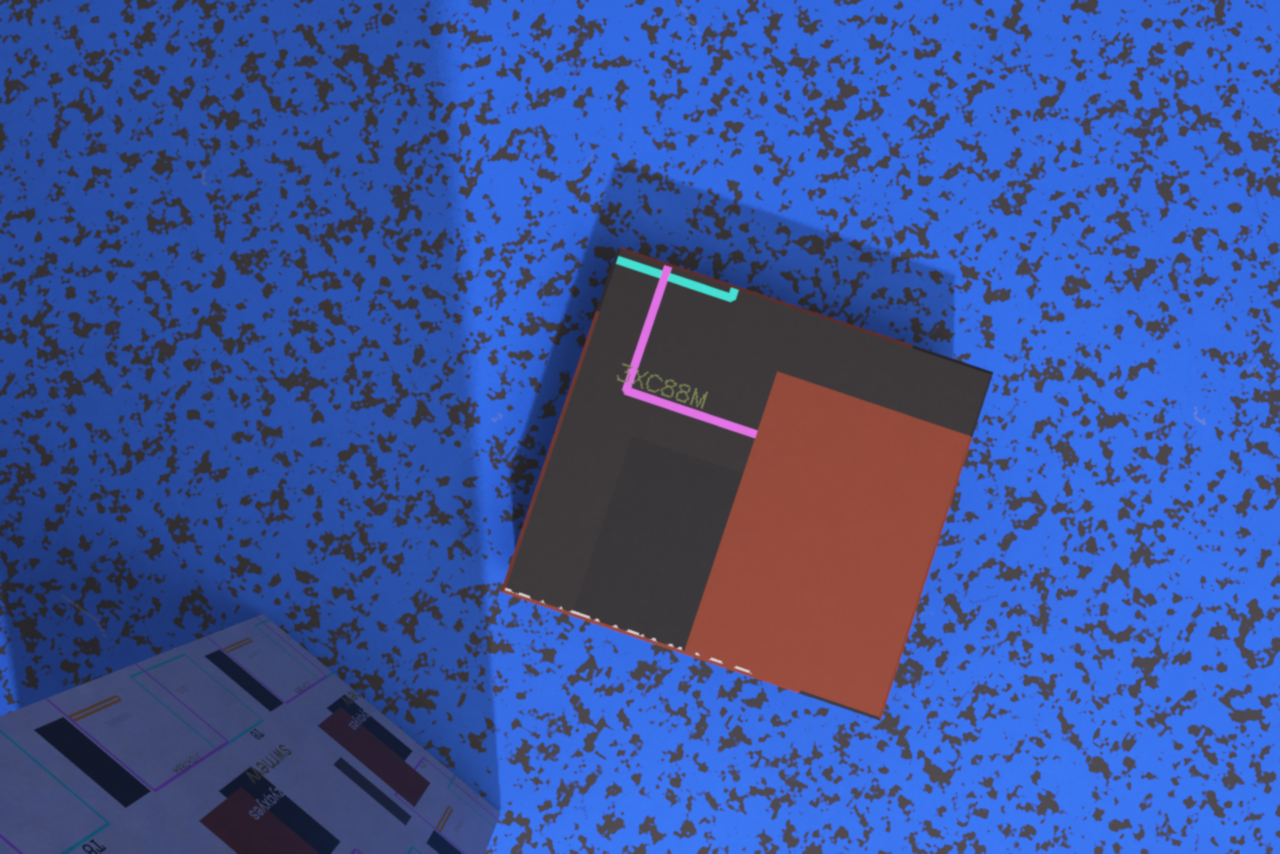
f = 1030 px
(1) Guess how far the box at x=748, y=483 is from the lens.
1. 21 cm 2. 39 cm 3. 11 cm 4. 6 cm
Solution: 1
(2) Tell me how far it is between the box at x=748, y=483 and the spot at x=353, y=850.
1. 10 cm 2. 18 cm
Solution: 1
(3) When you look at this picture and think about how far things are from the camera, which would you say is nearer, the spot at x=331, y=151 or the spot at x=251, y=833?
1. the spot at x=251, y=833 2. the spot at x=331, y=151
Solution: 1
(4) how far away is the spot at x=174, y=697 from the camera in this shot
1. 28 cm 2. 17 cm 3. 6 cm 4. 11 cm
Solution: 2
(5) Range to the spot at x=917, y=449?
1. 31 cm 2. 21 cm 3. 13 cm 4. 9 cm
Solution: 2
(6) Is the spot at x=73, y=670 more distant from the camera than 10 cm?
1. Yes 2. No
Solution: 1
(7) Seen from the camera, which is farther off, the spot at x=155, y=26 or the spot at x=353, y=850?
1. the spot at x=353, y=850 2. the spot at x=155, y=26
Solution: 2
